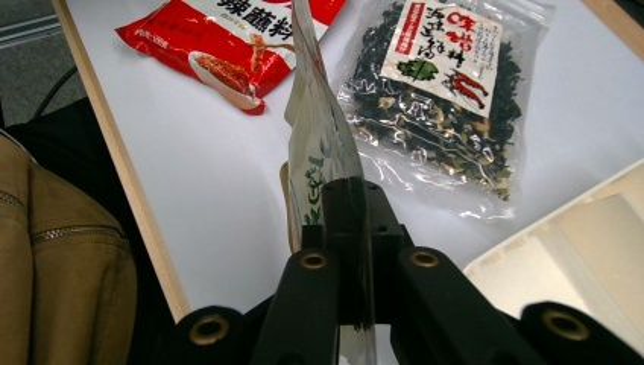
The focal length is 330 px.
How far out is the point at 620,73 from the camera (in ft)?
1.13

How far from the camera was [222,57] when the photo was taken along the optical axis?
0.29 m

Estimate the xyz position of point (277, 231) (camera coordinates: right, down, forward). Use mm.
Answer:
(-34, 38, 255)

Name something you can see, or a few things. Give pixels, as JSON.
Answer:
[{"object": "sachet", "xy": [315, 145]}]

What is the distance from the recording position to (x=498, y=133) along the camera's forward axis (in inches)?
11.03

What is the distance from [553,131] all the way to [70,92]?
4.172 ft

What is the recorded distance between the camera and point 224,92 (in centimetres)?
28.4

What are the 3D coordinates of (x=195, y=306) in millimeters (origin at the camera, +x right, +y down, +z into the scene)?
(-89, 87, 232)

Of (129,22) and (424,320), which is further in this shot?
(129,22)

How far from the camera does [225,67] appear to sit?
28.0 centimetres

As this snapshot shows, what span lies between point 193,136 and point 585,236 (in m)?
0.32

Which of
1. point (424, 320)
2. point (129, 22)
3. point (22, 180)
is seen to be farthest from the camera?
point (129, 22)

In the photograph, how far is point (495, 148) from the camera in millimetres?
275

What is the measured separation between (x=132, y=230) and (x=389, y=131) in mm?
258

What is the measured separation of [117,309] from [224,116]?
0.18 m

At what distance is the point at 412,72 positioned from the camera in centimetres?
28.3

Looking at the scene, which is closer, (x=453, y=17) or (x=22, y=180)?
(x=22, y=180)

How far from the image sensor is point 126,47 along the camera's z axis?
303 millimetres
